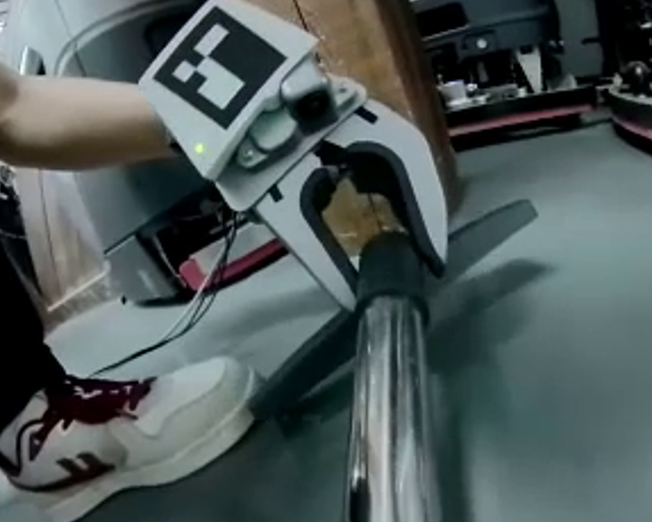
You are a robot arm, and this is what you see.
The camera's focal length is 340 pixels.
Input: Is it the bare chrome tube seen at (387, 441) or the spot at pixel (503, 434) that's farther from the camera?
Output: the spot at pixel (503, 434)
Input: Depth ordering question: the spot at pixel (562, 291) in front of the spot at pixel (89, 296) relative to the camera?
Output: yes
Input: What's the depth to the spot at pixel (323, 241)?
Output: 21.4 cm
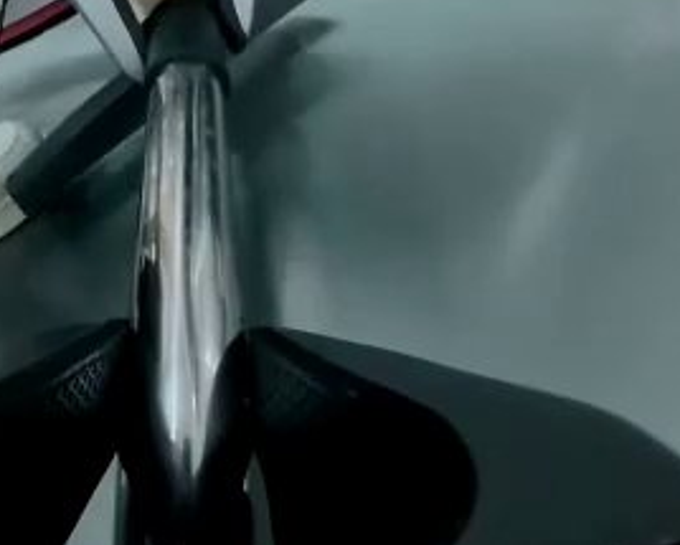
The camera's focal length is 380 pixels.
Input: Is it the spot at pixel (290, 130) or the floor nozzle seen at (74, 143) that's farther from the camera?
Output: the spot at pixel (290, 130)
Input: What's the depth to the spot at pixel (216, 252)?
Output: 11.1 cm
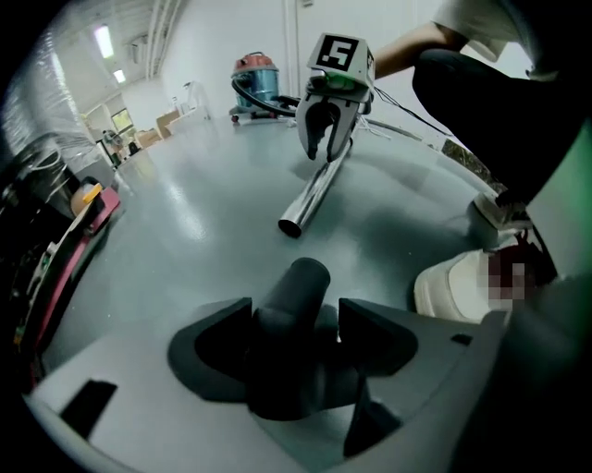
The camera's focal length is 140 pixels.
Input: Is it the spot at pixel (371, 125) or the spot at pixel (192, 205) that's farther from the camera?
Output: the spot at pixel (371, 125)
Input: What's the depth to the spot at pixel (349, 282)?
Output: 13.6 cm
